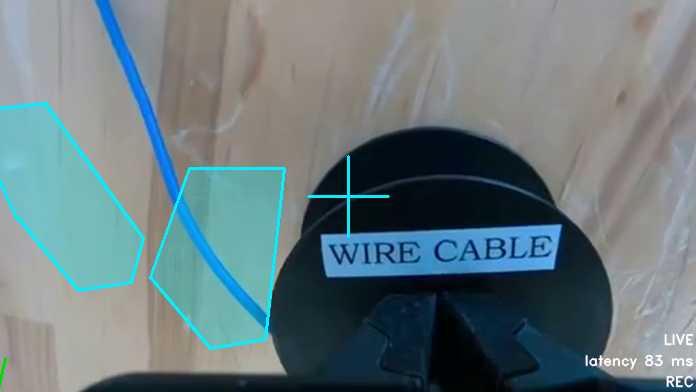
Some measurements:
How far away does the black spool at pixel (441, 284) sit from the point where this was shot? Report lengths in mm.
approx. 91 millimetres
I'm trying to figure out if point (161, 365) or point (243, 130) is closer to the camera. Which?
point (243, 130)
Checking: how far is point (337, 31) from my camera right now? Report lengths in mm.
approx. 99 millimetres
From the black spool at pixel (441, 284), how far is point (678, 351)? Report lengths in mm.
approx. 84 millimetres
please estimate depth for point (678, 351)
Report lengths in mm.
approx. 121 millimetres
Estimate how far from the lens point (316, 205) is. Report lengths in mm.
approx. 111 millimetres
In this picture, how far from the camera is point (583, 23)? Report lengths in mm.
approx. 94 millimetres
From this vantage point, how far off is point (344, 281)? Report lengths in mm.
approx. 96 millimetres
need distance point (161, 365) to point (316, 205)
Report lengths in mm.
approx. 73 millimetres
